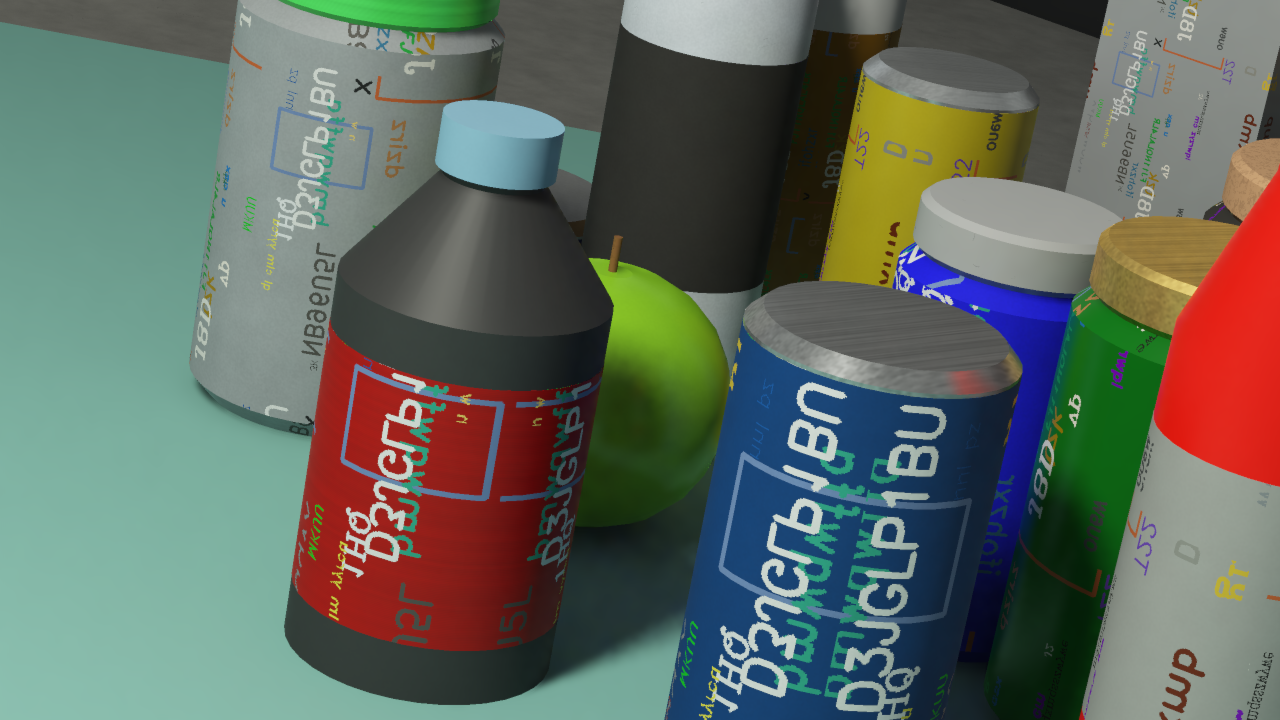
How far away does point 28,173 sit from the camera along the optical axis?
1.14m

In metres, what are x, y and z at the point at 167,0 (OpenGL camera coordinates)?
(-0.572, 0.435, -3.894)

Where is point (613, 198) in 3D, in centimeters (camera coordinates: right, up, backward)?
(-0.8, 5.1, -101.1)

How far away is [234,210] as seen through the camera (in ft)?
3.06

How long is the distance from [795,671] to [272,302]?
254mm

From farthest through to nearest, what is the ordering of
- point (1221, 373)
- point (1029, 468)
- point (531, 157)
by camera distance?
point (1029, 468), point (531, 157), point (1221, 373)

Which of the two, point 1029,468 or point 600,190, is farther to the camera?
point 600,190

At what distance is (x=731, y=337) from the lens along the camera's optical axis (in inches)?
40.32

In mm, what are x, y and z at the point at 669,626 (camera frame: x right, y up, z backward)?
(8, -72, -865)

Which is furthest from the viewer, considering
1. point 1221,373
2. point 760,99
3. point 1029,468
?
point 760,99

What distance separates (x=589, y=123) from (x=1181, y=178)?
278.1 centimetres

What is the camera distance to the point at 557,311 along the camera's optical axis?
77.3 cm

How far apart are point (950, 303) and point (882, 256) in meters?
0.10

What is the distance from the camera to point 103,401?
0.95 metres

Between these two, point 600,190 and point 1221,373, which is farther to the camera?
point 600,190

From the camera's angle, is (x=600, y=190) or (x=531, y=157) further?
(x=600, y=190)

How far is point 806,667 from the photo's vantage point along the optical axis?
2.427 ft

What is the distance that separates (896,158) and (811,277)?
0.15m

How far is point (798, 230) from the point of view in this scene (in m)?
1.07

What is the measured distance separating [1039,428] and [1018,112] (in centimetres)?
12.1

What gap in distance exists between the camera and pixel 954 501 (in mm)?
732

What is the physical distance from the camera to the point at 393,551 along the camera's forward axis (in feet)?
2.57

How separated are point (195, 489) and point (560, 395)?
0.16 metres
